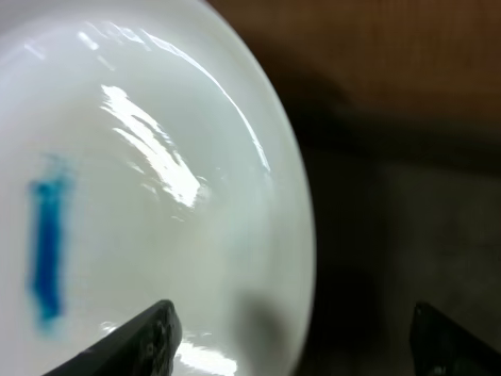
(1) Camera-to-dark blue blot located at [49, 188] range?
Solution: The camera is 14.6 cm from the dark blue blot.
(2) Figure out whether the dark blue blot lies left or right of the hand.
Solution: Easy: left.
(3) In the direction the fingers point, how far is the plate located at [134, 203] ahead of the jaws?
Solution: Around 5.2 cm to go.
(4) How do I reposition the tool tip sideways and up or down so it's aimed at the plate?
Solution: Move 6.5 cm to the left and 0.8 cm up.
